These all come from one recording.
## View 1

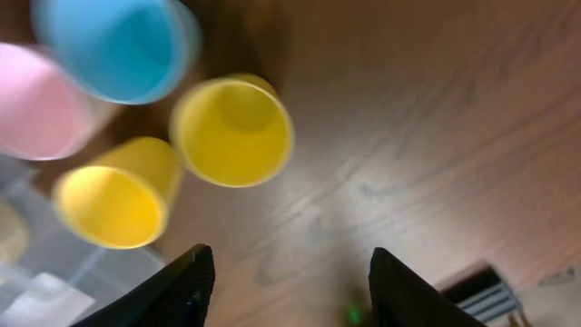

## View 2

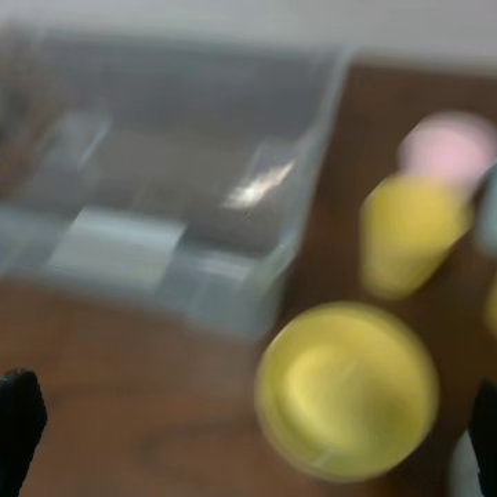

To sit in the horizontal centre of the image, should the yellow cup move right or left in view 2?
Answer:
Left.
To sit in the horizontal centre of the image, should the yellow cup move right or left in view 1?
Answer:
Right.
